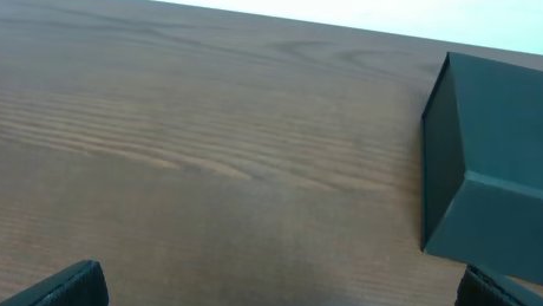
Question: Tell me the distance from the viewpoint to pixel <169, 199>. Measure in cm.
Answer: approx. 30.6 cm

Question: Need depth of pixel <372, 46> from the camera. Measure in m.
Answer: approx. 0.546 m

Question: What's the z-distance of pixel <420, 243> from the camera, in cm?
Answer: approx. 29.4 cm

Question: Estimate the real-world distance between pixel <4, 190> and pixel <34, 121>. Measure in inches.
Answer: approx. 3.4 in

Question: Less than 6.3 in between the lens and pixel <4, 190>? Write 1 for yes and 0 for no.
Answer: 0

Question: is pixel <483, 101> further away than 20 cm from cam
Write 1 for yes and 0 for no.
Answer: 1

